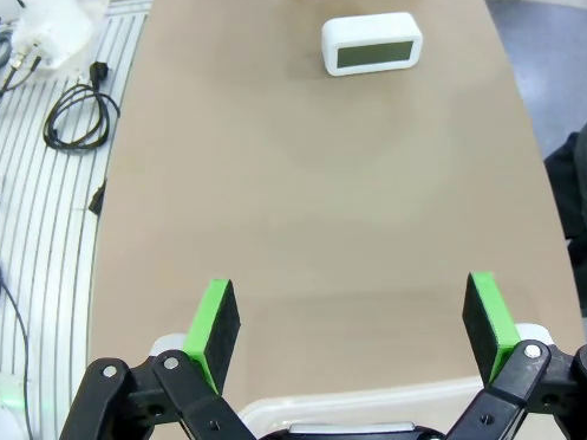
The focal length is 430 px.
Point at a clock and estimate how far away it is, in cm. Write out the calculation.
Location: (373, 43)
Opposite edges: (323, 48), (422, 37)
Size in pixels = √((422 - 323)² + (48 - 37)²) = 100 px
Actual size ≈ 13.9 cm
Depth = focal length · actual size / size in pixels = 430 · 13.9 / 100 = 59.8 cm
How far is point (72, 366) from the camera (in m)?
0.508
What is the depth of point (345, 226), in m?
0.506
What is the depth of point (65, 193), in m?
0.639
